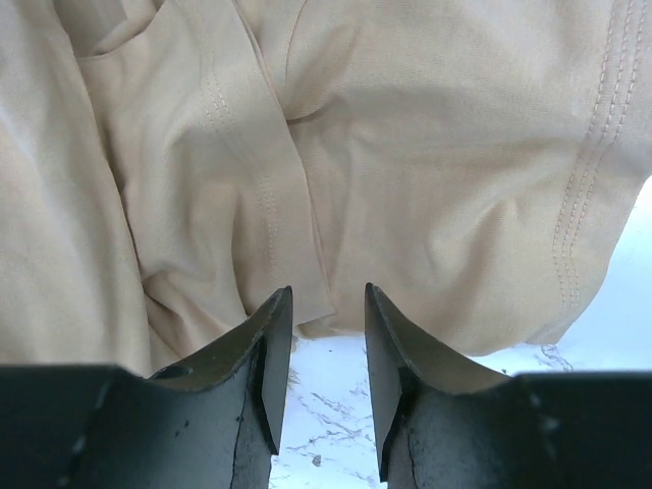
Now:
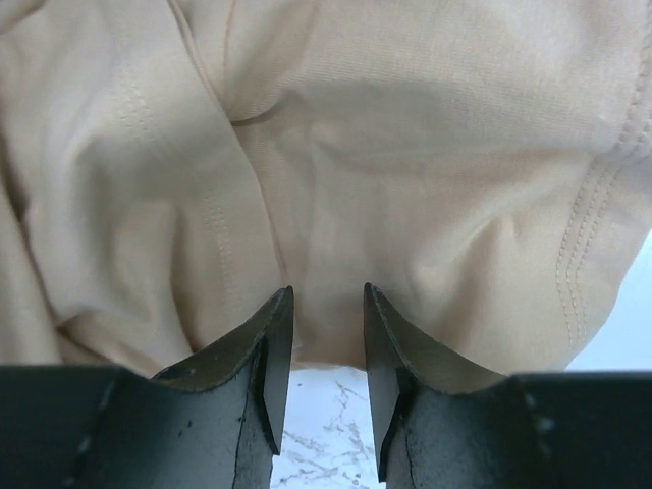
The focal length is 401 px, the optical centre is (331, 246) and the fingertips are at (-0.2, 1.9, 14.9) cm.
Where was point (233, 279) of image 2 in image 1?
[277, 252]
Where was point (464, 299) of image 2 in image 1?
[473, 269]
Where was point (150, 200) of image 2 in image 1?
[221, 181]
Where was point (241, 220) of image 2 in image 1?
[290, 201]
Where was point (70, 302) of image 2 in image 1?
[155, 260]
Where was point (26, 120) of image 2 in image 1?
[129, 117]
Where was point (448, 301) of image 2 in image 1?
[460, 270]
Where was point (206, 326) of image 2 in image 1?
[254, 291]
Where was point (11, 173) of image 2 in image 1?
[114, 158]
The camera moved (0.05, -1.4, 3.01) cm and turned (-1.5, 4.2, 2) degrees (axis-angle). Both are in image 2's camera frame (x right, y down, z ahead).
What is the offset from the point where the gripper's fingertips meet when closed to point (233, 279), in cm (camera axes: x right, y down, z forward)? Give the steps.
Same point in image 1: (277, 252)
Lens distortion: small
Corrected for the turn = (277, 252) rotated by (1.5, -4.2, -2) degrees = (247, 244)
Shift in y = 244 − 279 = -35 px
Pixels from centre = 244 − 246 = -2 px
Depth = (focal length × move down − pixels from centre × move ahead) ÷ shift = (401 × (-1.4) − (-2) × 3.01) ÷ (-35) = (-561.4 − (-6.02)) ÷ (-35) = -555.38 ÷ (-35) = 15.9 cm
Right of the camera = (x − centre x) × depth ÷ focal length = (233 − 331) × 15.9 ÷ 401 = -3.9 cm
Down from the camera = (y − centre y) × depth ÷ focal length = (279 − 246) × 15.9 ÷ 401 = 1.3 cm
From the fingertips = (right, down, depth) − fingertips = (-3.9, 1.3, 15.9) − (-0.2, 1.9, 14.9) = (-3.7, -0.6, 1.0) cm
Would closing now pinch that exact spot? maybe
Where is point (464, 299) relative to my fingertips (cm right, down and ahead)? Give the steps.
Same point in image 1: (473, 269)
Lens distortion: small
Corrected for the turn = (473, 269) rotated by (1.5, -4.2, -2) degrees = (441, 254)
Shift in y = 254 − 299 = -45 px
Pixels from centre = 254 − 246 = 8 px
Depth = (focal length × move down − pixels from centre × move ahead) ÷ shift = (401 × (-1.4) − 8 × 3.01) ÷ (-45) = (-561.4 − 24.08) ÷ (-45) = -585.48 ÷ (-45) = 13.0 cm
Right of the camera = (x − centre x) × depth ÷ focal length = (464 − 331) × 13.0 ÷ 401 = 4.3 cm
Down from the camera = (y − centre y) × depth ÷ focal length = (299 − 246) × 13.0 ÷ 401 = 1.7 cm
From the fingertips = (right, down, depth) − fingertips = (4.3, 1.7, 13.0) − (-0.2, 1.9, 14.9) = (4.5, -0.2, -1.9) cm
Would closing now pinch that exact spot? maybe
